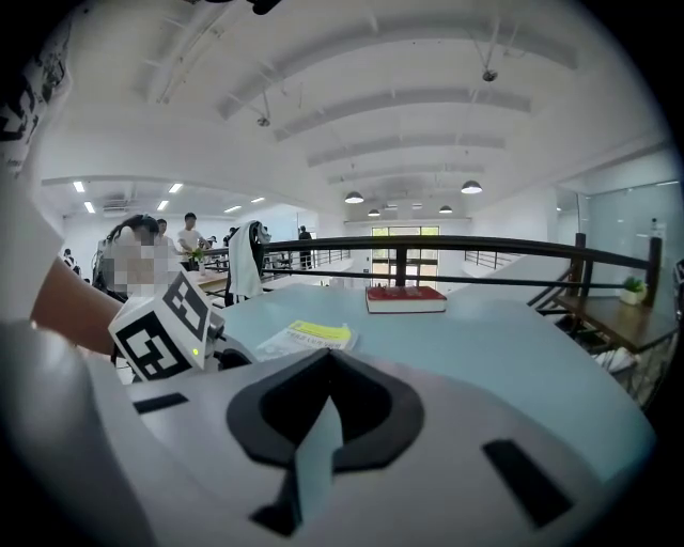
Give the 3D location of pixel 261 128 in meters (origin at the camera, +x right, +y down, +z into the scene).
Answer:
(-1.562, -2.961, 2.508)

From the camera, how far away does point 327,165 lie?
427.6cm

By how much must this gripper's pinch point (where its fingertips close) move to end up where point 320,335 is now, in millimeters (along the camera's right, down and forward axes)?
(-33, 102, 264)

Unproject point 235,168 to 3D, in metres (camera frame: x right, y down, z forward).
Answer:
(-1.936, -1.979, 2.484)

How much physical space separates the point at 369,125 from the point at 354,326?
13.903 ft

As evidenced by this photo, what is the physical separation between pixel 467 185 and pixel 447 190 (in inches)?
86.46

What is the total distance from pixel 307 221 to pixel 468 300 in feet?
17.52

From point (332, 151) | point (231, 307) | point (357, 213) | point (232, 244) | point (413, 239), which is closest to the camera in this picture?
point (231, 307)

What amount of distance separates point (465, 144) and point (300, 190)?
4.55m

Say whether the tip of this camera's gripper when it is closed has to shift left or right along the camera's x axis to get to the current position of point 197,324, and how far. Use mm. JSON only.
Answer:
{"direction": "left", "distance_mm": 125}

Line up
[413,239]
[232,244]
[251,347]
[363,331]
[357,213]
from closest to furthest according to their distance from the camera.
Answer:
[251,347], [363,331], [413,239], [232,244], [357,213]

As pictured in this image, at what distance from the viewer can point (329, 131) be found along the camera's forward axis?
3046 millimetres

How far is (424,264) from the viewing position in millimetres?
6300

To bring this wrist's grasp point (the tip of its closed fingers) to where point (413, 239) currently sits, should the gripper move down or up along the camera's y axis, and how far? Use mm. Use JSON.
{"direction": "up", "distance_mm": 222}

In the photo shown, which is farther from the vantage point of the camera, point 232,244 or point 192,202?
point 192,202

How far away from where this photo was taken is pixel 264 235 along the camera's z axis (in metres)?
1.04

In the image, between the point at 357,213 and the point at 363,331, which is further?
the point at 357,213

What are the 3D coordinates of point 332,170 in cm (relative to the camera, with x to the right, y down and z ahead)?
(-12.2, -317.9, 459.0)

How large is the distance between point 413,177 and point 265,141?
4.49 metres

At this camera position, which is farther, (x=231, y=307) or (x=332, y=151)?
(x=332, y=151)

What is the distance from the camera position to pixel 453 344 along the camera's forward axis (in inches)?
12.02

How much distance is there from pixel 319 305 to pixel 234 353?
44.9 cm

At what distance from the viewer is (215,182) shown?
2.21m

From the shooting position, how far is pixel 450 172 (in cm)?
392.8

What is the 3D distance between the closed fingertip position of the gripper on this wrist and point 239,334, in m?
0.41

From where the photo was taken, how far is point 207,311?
0.488 feet

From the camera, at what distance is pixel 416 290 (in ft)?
1.85
